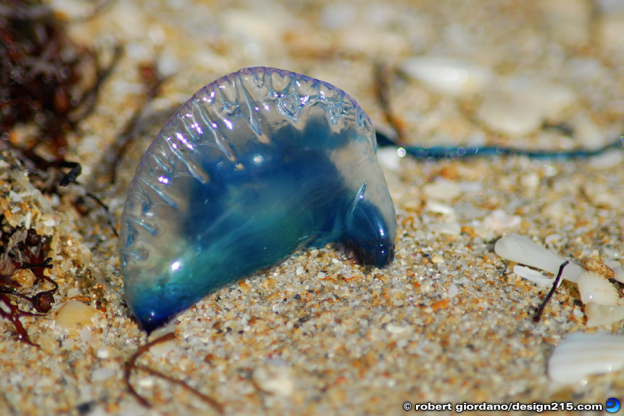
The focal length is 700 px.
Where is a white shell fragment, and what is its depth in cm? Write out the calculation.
Location: (523, 105)
Endpoints: (477, 116), (574, 93)
Apparent size = √((574 - 477)² + (116 - 93)²) = 100 px
True size ≈ 2.4 cm
Distance from the camera = focal length · true size / apparent size = 700 · 2.4 / 100 = 16.8 cm
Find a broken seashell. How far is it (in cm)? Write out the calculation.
Location: (534, 256)
Endpoints: (496, 241), (579, 274)
Apparent size = √((579 - 496)² + (274 - 241)²) = 89 px
True size ≈ 1.6 cm
Distance from the camera = focal length · true size / apparent size = 700 · 1.6 / 89 = 12.6 cm
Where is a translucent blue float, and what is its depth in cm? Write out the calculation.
Location: (251, 190)
Endpoints: (122, 258), (371, 123)
Apparent size = √((371 - 122)² + (258 - 123)²) = 283 px
True size ≈ 4.7 cm
Distance from the camera = focal length · true size / apparent size = 700 · 4.7 / 283 = 11.6 cm
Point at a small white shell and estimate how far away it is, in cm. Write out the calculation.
Location: (448, 75)
Endpoints: (401, 65), (489, 82)
Apparent size = √((489 - 401)² + (82 - 65)²) = 90 px
True size ≈ 2.3 cm
Distance from the camera = focal length · true size / apparent size = 700 · 2.3 / 90 = 17.9 cm
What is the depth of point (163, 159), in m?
0.114
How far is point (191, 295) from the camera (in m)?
0.117
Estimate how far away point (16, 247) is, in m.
0.124
